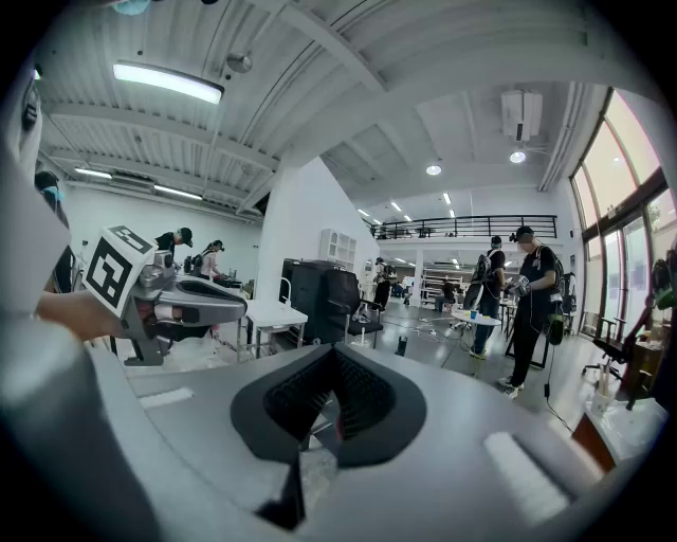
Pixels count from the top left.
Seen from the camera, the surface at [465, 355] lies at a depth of one hundred seventy-eight centimetres.
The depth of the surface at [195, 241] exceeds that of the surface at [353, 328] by two hundred thirty-three centimetres.
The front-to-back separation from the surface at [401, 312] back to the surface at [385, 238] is three hundred seven centimetres.
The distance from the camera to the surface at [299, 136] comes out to one hundred seventy-nine centimetres.
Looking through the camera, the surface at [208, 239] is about four hundred seven centimetres away.
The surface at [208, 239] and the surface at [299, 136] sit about four hundred thirteen centimetres from each other.
